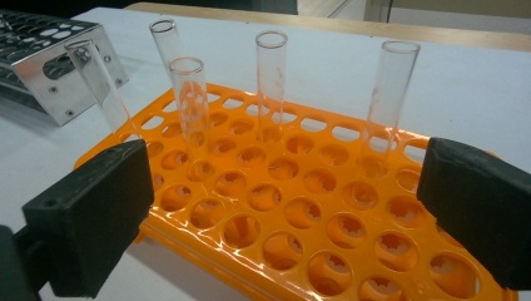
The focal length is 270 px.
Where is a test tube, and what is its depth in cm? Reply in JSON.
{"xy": [398, 53], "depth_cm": 11.5}
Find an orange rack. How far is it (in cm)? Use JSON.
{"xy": [304, 231], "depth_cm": 12.8}
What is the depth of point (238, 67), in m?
0.352
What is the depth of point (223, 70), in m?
0.349
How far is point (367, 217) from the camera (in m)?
0.130
